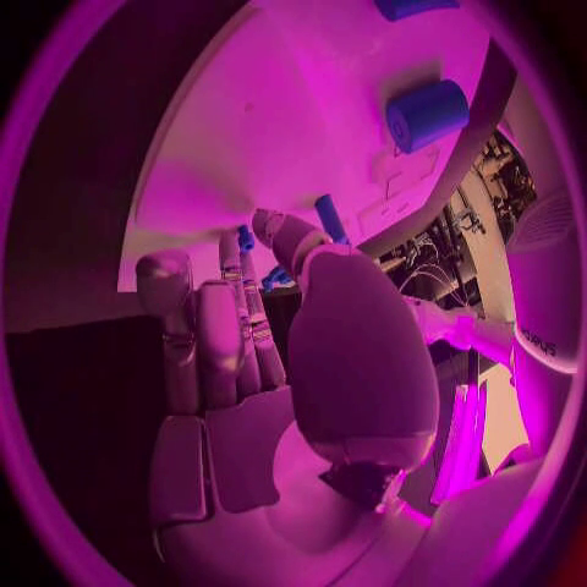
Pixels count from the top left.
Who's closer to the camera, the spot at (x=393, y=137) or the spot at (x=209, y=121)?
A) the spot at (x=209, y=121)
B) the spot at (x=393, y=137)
A) the spot at (x=209, y=121)
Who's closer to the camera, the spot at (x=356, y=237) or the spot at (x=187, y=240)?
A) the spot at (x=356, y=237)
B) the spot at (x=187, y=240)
B) the spot at (x=187, y=240)
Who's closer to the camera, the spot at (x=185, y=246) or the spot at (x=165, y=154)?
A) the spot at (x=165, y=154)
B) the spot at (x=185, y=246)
A) the spot at (x=165, y=154)
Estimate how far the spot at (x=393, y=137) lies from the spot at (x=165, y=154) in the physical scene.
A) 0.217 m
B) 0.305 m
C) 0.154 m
C) 0.154 m
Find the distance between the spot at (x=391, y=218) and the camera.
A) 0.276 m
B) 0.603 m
A) 0.276 m
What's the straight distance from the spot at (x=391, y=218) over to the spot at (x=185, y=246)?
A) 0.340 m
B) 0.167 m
A) 0.340 m
